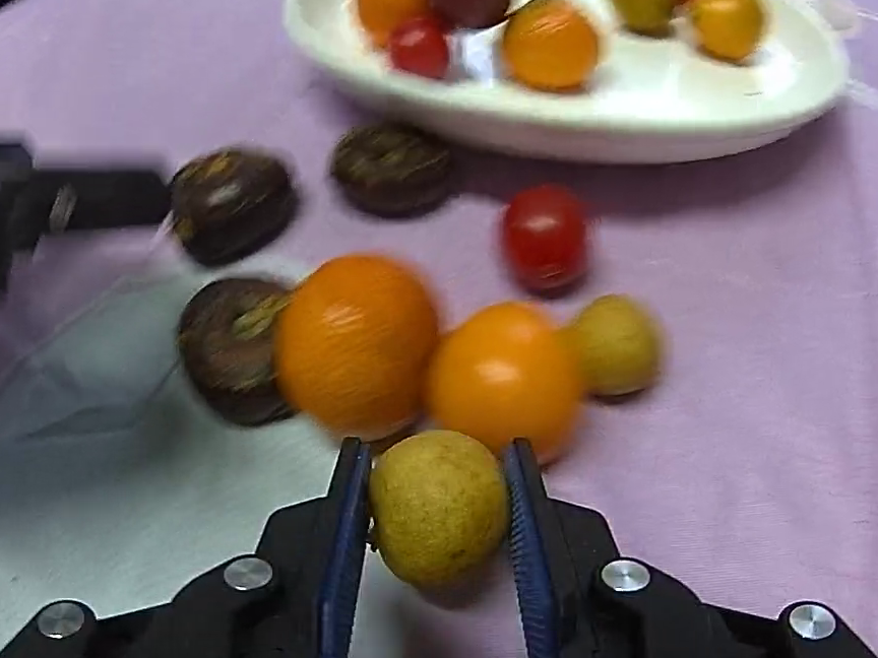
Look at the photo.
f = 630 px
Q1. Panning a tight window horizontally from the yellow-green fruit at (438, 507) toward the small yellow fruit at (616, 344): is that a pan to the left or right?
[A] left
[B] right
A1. B

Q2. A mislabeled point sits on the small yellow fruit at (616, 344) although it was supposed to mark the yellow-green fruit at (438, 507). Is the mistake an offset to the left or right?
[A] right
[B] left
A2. A

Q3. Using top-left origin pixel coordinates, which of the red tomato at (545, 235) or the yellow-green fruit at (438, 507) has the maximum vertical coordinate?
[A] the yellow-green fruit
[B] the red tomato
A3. A

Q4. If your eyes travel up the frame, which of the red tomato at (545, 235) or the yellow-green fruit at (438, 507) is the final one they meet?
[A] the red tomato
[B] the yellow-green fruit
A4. A

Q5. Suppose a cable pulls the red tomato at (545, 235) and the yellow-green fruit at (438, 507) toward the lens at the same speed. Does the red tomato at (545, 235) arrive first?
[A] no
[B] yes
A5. A

